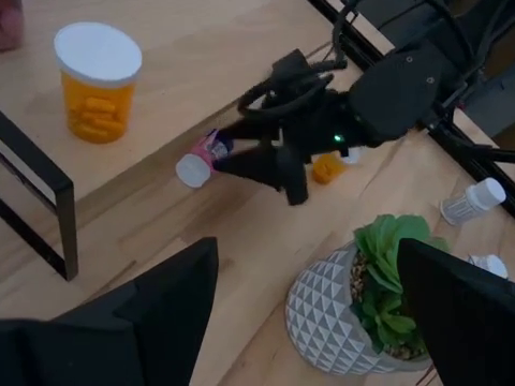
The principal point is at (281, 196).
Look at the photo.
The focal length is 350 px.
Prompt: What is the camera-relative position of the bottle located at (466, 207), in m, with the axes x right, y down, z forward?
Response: 0.309, 0.019, 0.578

